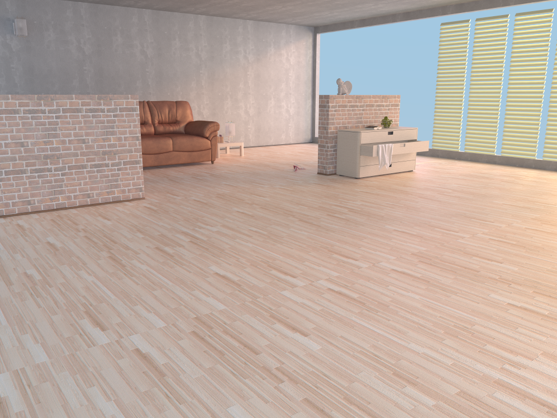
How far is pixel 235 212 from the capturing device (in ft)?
15.0

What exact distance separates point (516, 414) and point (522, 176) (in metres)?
5.63

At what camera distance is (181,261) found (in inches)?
127

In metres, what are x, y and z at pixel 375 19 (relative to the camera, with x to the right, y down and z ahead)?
(1.82, -3.55, 9.28)

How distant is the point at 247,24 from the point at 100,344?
338 inches

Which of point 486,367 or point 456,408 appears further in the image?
point 486,367

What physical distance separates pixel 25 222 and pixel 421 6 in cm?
693

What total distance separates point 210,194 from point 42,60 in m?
4.20

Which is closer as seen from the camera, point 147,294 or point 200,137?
point 147,294

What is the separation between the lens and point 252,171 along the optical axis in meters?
7.04

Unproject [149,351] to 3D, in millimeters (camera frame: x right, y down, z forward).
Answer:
(-547, 603, 2100)

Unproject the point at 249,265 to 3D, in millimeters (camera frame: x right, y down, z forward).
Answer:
(-186, 359, 3162)

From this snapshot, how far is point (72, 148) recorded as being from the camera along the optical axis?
4.64 metres

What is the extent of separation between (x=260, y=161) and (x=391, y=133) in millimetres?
2295

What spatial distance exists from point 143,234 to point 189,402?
7.48 ft

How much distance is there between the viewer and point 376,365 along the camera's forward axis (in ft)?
6.51

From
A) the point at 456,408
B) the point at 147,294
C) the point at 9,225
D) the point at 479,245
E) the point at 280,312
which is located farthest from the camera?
the point at 9,225

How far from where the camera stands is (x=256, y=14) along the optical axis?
901 centimetres

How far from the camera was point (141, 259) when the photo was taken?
327 centimetres

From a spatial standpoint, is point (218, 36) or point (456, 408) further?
point (218, 36)

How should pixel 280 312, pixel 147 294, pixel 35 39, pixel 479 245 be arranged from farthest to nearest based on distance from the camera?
1. pixel 35 39
2. pixel 479 245
3. pixel 147 294
4. pixel 280 312

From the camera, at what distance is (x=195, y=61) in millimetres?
9137

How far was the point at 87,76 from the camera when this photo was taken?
806 centimetres
